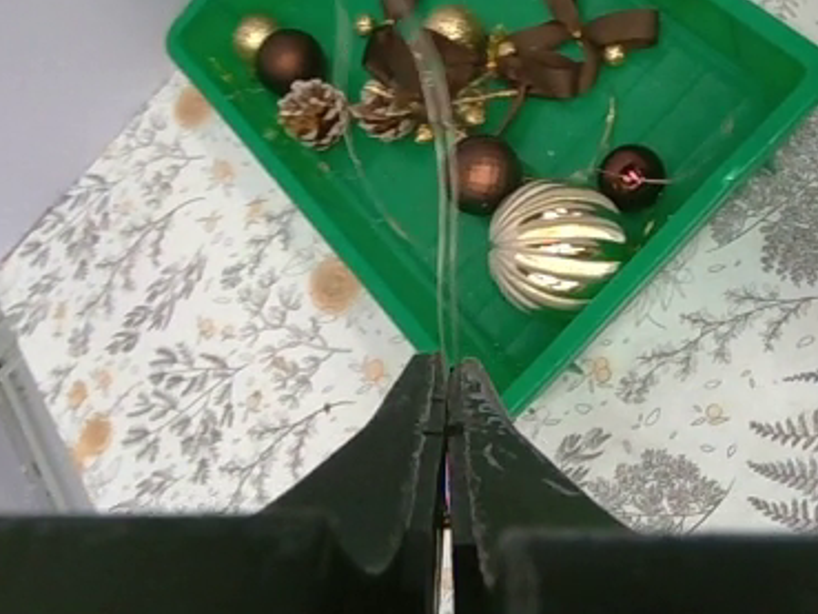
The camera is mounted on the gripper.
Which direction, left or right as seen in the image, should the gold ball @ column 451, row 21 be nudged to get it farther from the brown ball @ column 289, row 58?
Right.

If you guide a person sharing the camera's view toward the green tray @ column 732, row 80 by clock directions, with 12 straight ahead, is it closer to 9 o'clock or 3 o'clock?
3 o'clock.

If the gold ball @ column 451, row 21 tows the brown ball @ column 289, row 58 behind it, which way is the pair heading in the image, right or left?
Right.

